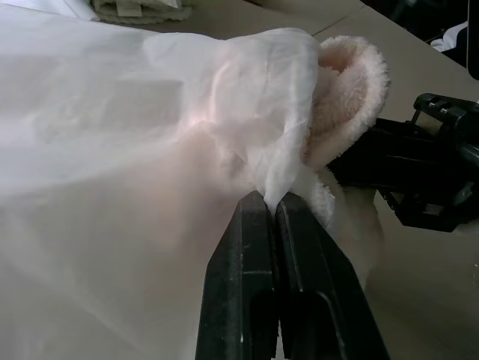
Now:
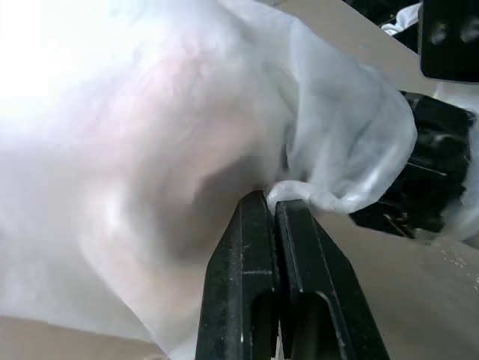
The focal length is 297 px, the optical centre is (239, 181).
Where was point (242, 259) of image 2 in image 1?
on the gripper
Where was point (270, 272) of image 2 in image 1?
on the gripper
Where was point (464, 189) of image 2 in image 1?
out of view
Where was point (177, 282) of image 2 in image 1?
hidden
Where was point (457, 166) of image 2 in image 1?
out of view
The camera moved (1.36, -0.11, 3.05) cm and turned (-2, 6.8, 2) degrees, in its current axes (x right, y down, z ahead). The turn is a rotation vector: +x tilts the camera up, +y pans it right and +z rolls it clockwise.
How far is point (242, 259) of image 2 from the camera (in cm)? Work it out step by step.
In image 1: it moves with the camera, so can't triangulate
Estimated depth ≈ 6.3 cm
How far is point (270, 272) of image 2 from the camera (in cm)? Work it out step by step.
In image 1: it moves with the camera, so can't triangulate
Estimated depth ≈ 6.0 cm
